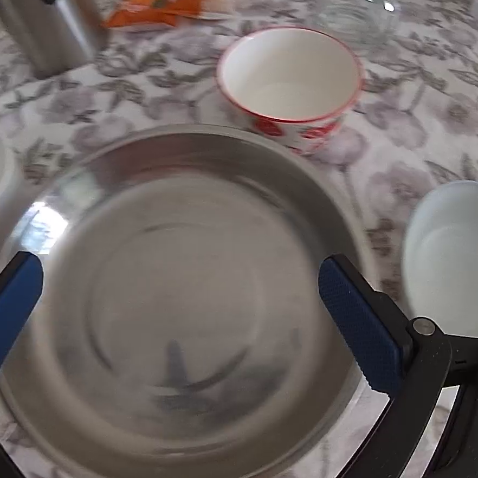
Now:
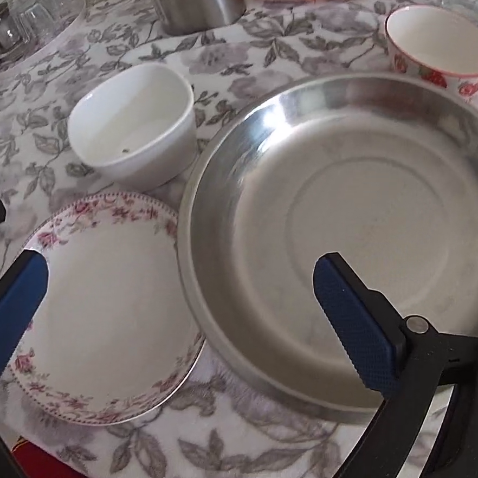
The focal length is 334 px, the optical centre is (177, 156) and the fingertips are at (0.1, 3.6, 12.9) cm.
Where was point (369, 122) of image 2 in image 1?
[184, 182]
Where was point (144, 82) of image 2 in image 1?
out of view
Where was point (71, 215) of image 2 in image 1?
out of view
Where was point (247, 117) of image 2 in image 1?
[48, 191]
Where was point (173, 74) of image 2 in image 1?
[0, 139]
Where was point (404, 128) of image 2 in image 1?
[222, 187]
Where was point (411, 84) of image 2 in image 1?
[229, 139]
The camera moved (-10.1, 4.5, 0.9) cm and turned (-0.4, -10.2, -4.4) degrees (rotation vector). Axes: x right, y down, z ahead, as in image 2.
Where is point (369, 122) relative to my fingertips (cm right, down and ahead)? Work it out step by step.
Match in image 1: (184, 182)
Lens distortion: too large to triangulate
Estimated depth ~ 22.3 cm
Right of the camera ~ 14.5 cm
Down from the camera ~ -2.6 cm
From the fingertips = (right, down, depth) - fingertips = (14.5, -2.6, 22.3) - (0.1, 3.6, 12.9) = (14.4, -6.2, 9.4) cm
Would the fingertips close on that exact spot? no
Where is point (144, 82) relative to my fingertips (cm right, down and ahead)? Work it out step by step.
Match in image 1: out of view, so can't triangulate
Estimated depth ~ 31.5 cm
Right of the camera ~ -3.2 cm
Down from the camera ~ -7.2 cm
From the fingertips = (right, down, depth) - fingertips = (-3.2, -7.2, 31.5) - (0.1, 3.6, 12.9) = (-3.3, -10.8, 18.6) cm
Would the fingertips close on that exact spot? no
